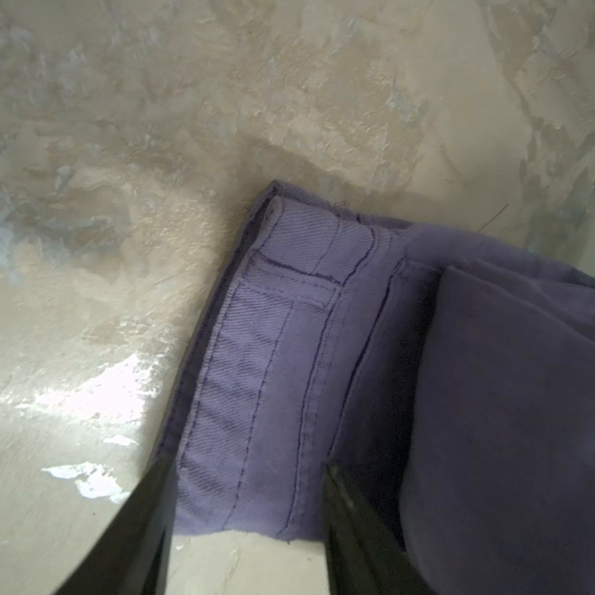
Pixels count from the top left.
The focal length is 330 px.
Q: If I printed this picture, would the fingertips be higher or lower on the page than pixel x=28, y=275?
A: Lower
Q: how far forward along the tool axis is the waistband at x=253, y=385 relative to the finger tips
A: About 6.5 cm
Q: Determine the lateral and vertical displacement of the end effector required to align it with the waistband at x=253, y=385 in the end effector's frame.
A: Right 0.1 cm, down 2.6 cm
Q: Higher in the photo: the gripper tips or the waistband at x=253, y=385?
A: The waistband at x=253, y=385
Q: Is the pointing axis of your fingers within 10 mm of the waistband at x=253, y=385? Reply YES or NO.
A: NO
